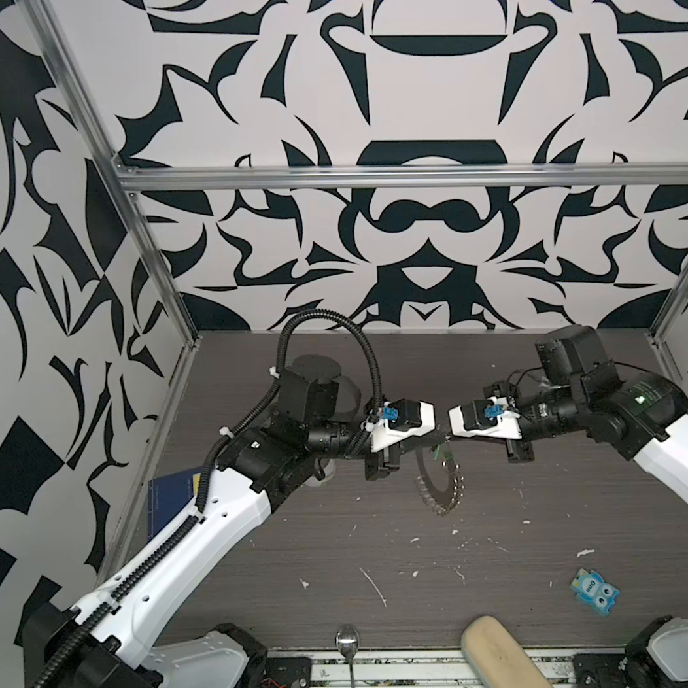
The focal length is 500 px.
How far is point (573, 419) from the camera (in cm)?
57.1
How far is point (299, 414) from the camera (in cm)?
54.4
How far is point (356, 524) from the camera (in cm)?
91.9
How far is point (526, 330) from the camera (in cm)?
127.3
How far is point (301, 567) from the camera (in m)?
0.872
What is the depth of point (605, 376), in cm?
54.8
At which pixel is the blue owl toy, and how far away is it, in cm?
(590, 586), 83.3 cm
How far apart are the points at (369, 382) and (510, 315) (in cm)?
78.8
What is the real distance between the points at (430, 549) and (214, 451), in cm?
49.8
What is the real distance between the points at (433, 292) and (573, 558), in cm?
64.6
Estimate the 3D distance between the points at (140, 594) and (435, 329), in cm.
95.4
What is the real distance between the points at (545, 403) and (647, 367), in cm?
75.2
